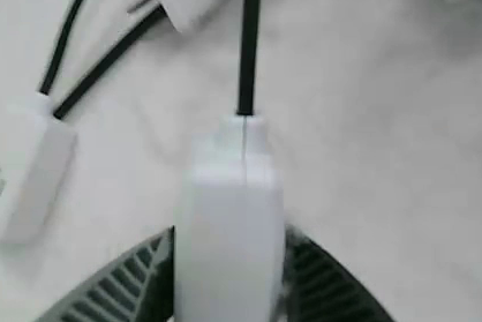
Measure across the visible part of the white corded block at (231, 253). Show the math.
Physical size ≈ 2.3 cm
Opposite edges: (174, 253), (284, 253)
Size in pixels = 284 − 174 = 110 px
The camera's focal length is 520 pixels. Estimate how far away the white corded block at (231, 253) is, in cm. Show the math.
Distance = focal length × physical size / size in pixels = 520 × 2.3 / 110 = 10.9 cm
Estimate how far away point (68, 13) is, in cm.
20.2
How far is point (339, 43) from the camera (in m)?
0.150
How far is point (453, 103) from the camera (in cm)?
13.2
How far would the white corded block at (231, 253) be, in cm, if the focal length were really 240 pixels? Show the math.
Distance = focal length × physical size / size in pixels = 240 × 2.3 / 110 = 5.0 cm
